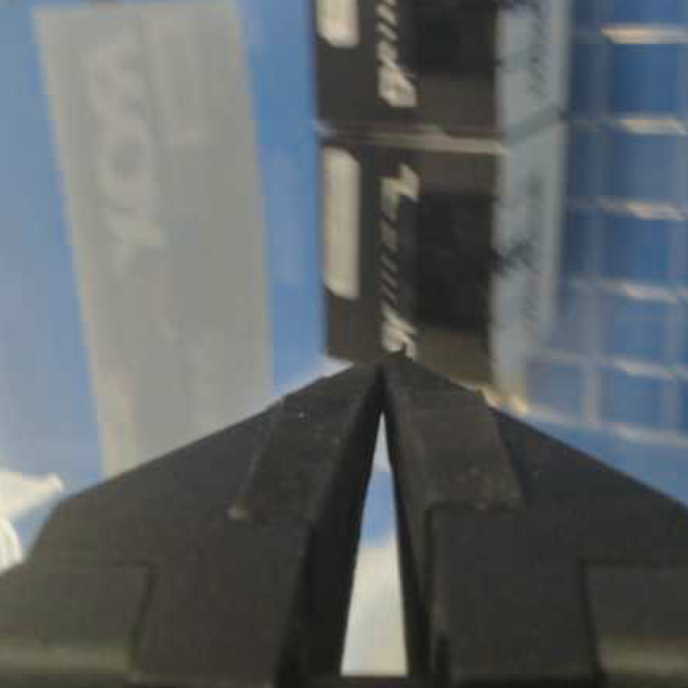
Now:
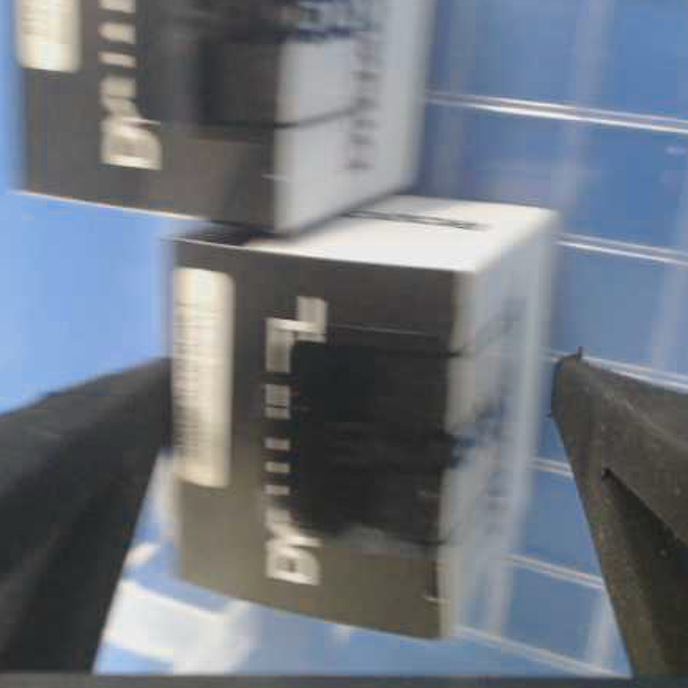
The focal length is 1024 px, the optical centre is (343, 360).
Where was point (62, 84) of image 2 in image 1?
[345, 53]
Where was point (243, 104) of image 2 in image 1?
[470, 53]
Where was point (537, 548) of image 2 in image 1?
[677, 360]
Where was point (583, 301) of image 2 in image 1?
out of view
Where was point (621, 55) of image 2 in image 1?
out of view
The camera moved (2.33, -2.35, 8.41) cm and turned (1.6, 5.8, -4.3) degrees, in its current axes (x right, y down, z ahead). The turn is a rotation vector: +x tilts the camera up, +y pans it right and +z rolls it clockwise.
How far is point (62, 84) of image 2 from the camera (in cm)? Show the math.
Match in image 1: (345, 53)
Lens distortion: small
Corrected for the turn = (345, 53) rotated by (-1.6, -5.8, 4.3) degrees = (263, 80)
Shift in x = 263 - 62 = 201 px
Pixels from centre = 263 - 343 = -80 px
Depth = (focal length · move right - pixels from centre · move ahead) / shift = (1024 · 2.33 - (-80) · 8.41) / 201 = (2385.92 - (-672.8)) / 201 = 3058.72 / 201 = 15.2 cm
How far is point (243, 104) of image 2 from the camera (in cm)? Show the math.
Match in image 1: (470, 53)
Lens distortion: small
Corrected for the turn = (470, 53) rotated by (-1.6, -5.8, 4.3) degrees = (386, 93)
Shift in x = 386 - 243 = 143 px
Pixels from centre = 386 - 343 = 43 px
Depth = (focal length · move right - pixels from centre · move ahead) / shift = (1024 · 2.33 - 43 · 8.41) / 143 = (2385.92 - 361.63) / 143 = 2024.29 / 143 = 14.2 cm
